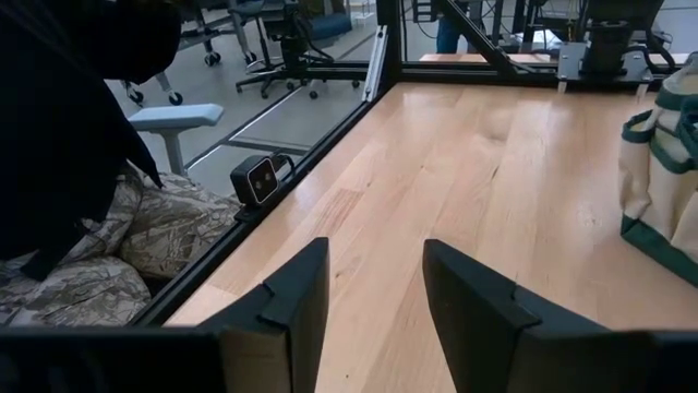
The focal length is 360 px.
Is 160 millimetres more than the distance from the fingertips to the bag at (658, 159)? No.
